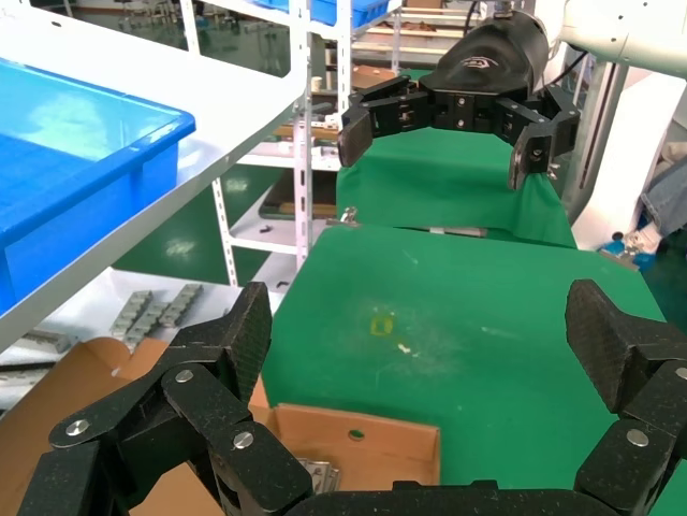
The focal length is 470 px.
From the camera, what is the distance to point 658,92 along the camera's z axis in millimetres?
1507

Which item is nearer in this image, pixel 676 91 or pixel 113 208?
pixel 113 208

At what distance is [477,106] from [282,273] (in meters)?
1.738

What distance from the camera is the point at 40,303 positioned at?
0.300m

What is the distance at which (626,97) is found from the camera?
1567 millimetres

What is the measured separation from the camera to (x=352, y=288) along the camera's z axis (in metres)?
0.745

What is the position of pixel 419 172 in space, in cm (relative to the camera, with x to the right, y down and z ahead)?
(21.3, -23.8, 129.2)

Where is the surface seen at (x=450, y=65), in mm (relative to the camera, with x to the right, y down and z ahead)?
(77, -139, 332)

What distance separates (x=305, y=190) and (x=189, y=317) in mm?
313

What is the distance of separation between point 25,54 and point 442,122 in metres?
0.564

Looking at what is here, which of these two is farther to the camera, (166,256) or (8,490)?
(166,256)

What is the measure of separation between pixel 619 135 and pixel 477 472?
62.74 inches

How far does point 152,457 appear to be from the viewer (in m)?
0.105

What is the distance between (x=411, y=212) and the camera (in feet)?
4.472

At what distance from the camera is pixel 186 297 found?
902 mm

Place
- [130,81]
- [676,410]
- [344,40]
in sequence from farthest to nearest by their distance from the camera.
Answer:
[344,40]
[130,81]
[676,410]

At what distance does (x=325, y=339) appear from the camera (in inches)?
25.63

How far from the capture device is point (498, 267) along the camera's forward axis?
2.613ft

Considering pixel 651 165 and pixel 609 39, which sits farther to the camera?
pixel 651 165

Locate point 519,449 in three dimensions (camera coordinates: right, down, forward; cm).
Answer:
(19.6, 21.4, 50.2)

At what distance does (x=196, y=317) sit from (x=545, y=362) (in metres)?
0.598

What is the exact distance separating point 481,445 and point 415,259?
14.70 inches

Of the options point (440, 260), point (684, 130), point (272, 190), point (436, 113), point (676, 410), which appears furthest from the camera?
point (684, 130)
